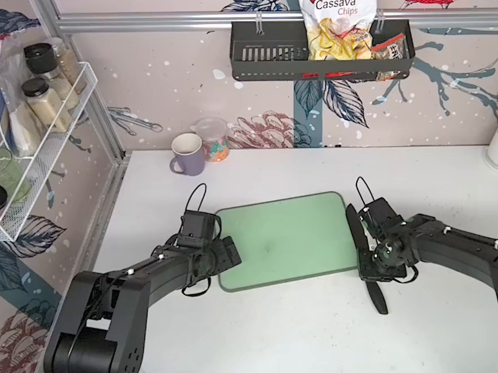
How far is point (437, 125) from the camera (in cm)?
123.1
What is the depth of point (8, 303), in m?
0.819
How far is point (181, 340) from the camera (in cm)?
91.0
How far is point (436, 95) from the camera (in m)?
1.170
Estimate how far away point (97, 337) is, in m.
0.482
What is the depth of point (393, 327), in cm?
88.6
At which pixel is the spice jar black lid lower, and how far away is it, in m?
(40, 98), 0.765 m
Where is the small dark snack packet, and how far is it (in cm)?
(395, 48), 87.0 cm
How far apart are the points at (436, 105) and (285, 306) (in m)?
0.721
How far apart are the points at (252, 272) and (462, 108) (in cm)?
77.4
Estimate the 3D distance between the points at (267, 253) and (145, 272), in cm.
45.4
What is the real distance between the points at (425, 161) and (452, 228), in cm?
57.9
